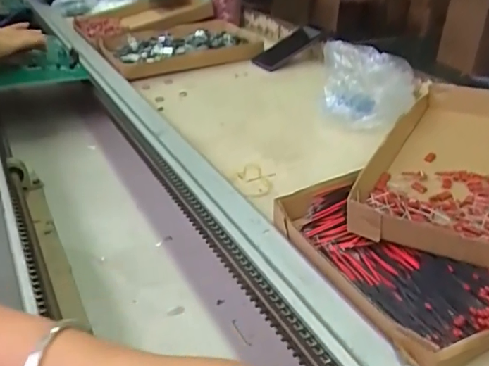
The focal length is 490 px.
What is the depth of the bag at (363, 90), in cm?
72.3
